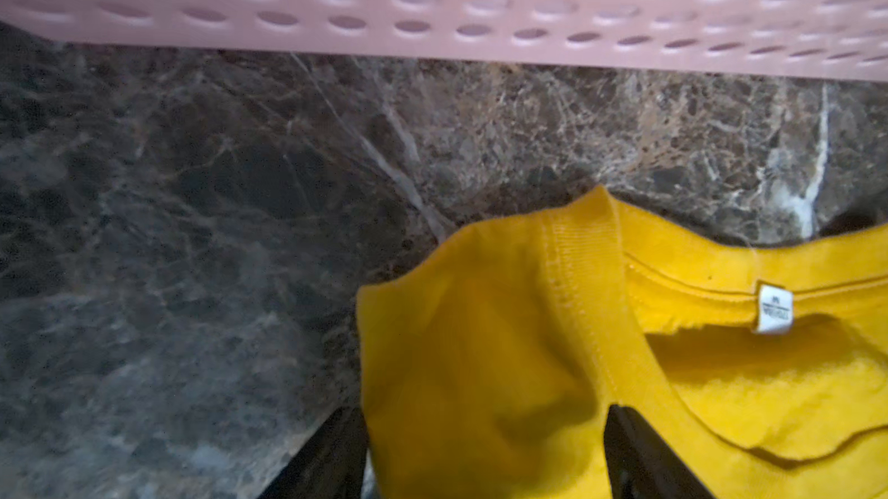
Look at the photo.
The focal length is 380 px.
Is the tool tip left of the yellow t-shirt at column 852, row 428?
yes
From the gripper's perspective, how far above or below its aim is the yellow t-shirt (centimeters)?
4.4 cm down
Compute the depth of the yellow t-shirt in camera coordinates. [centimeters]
14.1 cm
